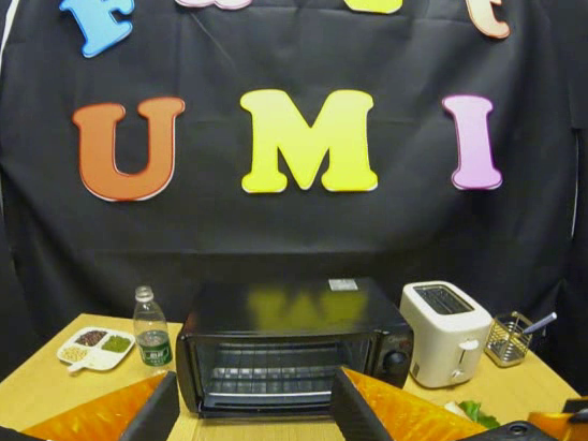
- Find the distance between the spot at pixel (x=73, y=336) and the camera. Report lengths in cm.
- 61.8 centimeters
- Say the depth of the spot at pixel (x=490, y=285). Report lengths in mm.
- 886 millimeters
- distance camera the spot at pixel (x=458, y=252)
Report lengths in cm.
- 87.4 centimeters
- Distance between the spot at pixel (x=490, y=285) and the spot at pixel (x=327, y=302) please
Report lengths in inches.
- 26.2 inches
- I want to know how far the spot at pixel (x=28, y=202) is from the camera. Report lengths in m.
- 0.737 meters
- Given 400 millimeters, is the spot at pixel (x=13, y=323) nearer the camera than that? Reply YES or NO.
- NO
